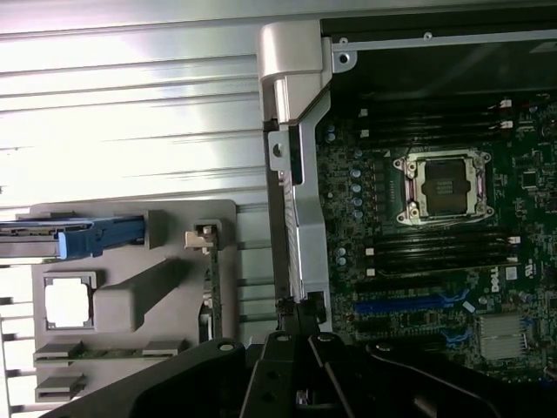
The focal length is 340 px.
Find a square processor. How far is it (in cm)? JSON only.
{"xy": [444, 180], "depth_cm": 34.3}
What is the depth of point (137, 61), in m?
0.358
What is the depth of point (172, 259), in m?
0.354
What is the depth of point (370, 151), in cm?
34.3
